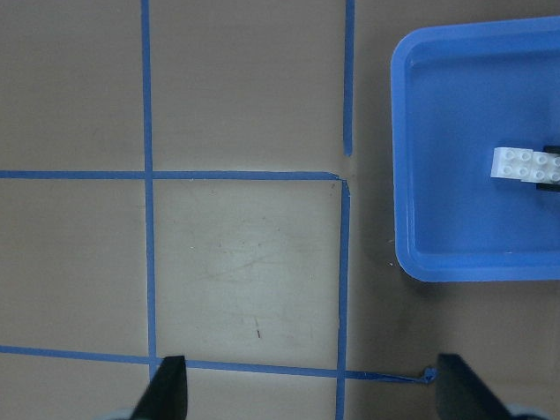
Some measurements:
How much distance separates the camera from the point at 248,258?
About 0.499 m
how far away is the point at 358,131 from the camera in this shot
About 0.467 m
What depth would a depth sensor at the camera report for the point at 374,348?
About 0.488 m
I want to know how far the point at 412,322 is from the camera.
About 0.479 m
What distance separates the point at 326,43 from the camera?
About 0.463 m
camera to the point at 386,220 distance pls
About 0.472 m
